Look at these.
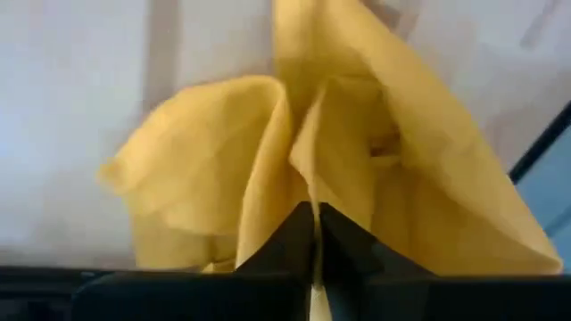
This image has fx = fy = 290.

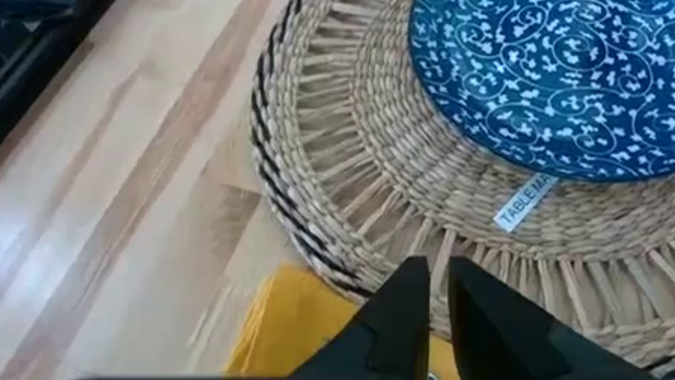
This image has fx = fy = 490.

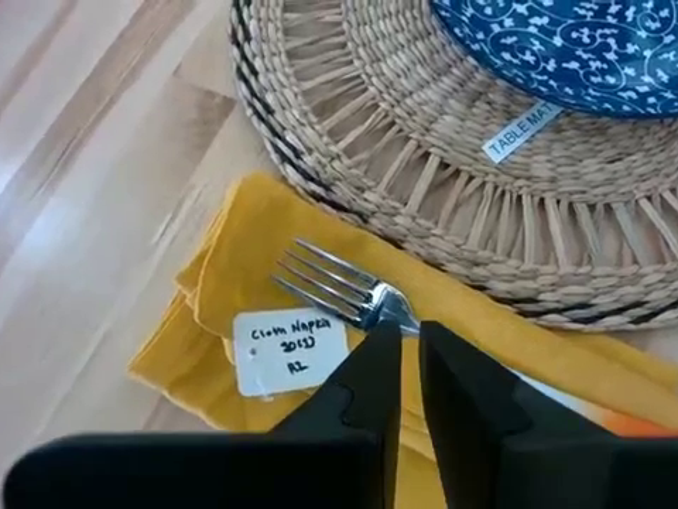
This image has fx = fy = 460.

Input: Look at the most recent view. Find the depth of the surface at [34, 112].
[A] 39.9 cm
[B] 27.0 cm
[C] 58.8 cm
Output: [B] 27.0 cm
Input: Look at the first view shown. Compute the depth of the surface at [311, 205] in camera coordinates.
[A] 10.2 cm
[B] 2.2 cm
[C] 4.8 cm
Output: [A] 10.2 cm
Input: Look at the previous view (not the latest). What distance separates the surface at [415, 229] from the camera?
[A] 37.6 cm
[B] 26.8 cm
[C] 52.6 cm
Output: [B] 26.8 cm
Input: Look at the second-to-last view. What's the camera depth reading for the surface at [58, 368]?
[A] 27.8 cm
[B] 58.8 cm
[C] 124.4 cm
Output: [A] 27.8 cm
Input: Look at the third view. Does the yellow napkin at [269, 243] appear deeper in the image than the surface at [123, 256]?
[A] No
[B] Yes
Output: [A] No
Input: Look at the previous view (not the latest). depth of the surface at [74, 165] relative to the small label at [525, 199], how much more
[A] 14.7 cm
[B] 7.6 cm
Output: [B] 7.6 cm
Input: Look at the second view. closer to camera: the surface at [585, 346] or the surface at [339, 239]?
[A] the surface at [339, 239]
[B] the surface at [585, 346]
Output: [B] the surface at [585, 346]
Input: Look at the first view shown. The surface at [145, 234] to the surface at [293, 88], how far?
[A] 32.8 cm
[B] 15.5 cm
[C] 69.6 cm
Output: [B] 15.5 cm
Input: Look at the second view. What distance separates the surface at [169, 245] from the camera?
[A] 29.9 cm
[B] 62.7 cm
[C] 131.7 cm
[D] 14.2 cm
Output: [A] 29.9 cm
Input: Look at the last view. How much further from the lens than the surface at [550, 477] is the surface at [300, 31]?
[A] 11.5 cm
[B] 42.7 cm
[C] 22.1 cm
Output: [C] 22.1 cm
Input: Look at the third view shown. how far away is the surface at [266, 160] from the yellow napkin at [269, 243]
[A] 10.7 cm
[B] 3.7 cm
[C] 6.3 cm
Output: [C] 6.3 cm
